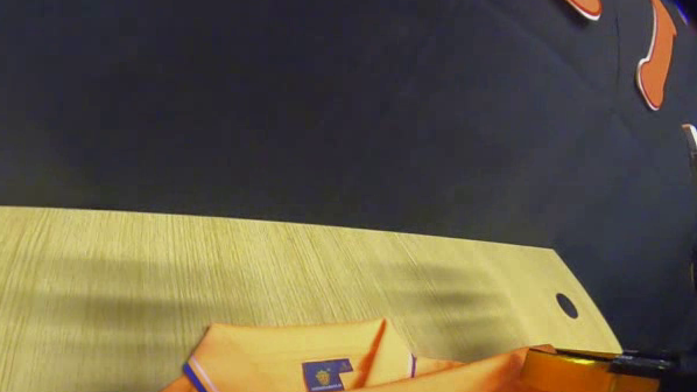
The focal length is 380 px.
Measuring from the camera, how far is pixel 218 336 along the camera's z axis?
237mm

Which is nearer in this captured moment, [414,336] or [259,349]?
[259,349]

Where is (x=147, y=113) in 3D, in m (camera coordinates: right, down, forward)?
(-0.159, -0.085, 0.273)

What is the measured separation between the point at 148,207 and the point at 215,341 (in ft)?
0.59

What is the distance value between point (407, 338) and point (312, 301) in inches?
3.89

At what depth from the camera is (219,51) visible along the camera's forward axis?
265 millimetres

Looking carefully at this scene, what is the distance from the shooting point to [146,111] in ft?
0.89

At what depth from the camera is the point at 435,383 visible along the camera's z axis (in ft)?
0.87

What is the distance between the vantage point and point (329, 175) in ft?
1.25

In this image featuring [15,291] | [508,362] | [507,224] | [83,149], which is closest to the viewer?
[15,291]

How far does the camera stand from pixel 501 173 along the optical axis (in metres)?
0.47

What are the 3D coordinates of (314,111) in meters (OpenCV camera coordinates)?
(-0.026, -0.086, 0.329)

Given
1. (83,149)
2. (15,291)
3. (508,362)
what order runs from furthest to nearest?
(508,362), (83,149), (15,291)

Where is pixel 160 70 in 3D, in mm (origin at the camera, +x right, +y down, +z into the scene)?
(-137, -120, 255)

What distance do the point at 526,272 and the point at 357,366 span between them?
40.2 centimetres

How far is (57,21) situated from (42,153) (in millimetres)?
143

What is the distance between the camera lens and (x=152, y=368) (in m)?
0.20

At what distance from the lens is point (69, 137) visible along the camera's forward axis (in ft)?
0.83

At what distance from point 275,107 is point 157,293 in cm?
20.5

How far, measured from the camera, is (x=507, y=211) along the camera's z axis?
53.2 centimetres

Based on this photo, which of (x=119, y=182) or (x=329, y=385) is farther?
(x=119, y=182)

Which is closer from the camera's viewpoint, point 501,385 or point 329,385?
point 329,385

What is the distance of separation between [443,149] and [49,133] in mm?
393
